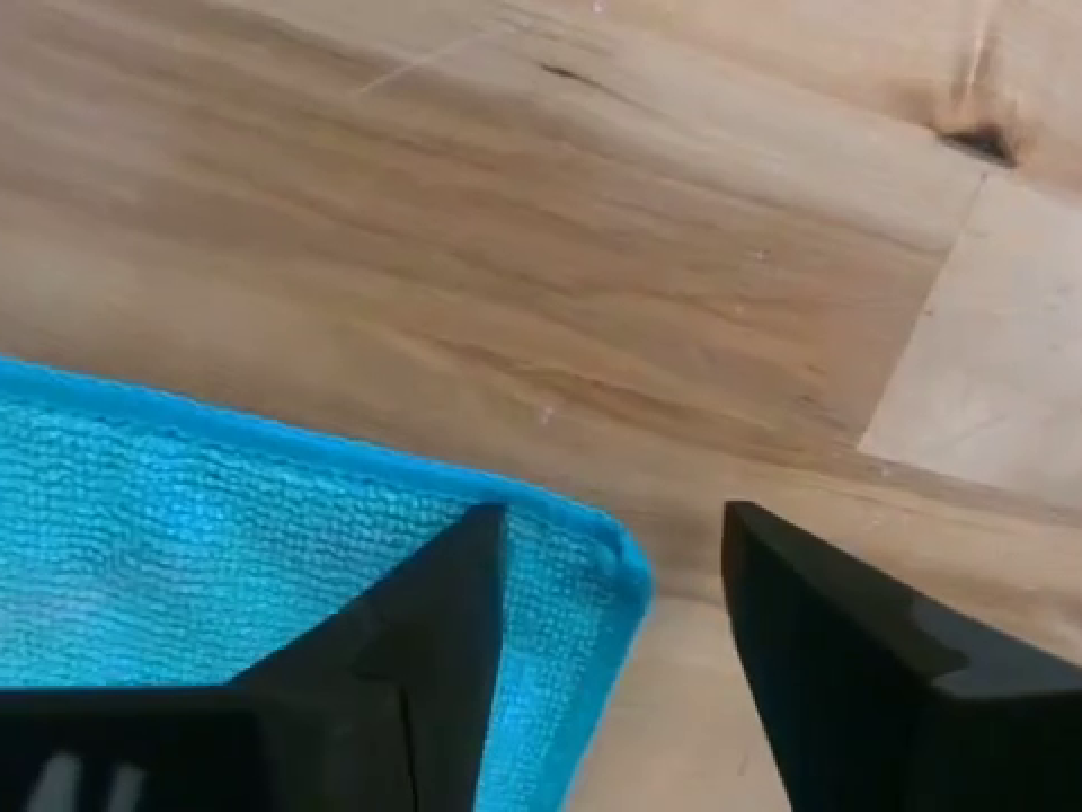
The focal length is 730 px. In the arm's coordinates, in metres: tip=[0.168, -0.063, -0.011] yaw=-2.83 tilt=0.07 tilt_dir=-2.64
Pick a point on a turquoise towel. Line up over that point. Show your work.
Turquoise towel: pixel (91, 531)
Going straight down, the gripper lands at: (612, 517)
Error right in the picture ≈ -0.076 m
Error up in the picture ≈ 0.002 m
Picture right, in the arm's axes = (cos(yaw), sin(yaw)) = (cos(-2.83), sin(-2.83)) = (-0.952, -0.307)
Picture up, in the arm's axes = (-sin(yaw), cos(yaw)) = (0.307, -0.952)
Move = error right * picture right + error up * picture up = -0.076 * (-0.952, -0.307) + 0.002 * (0.307, -0.952) = (0.073, 0.021) m
Goal = tip + move = (0.168, -0.063) + (0.073, 0.021) = (0.241, -0.042) m
Length of the move = sqrt(0.073^2 + 0.021^2) = 0.076 m
Already lined up (within 0.02 m)? 0.076 >= 0.02, so no
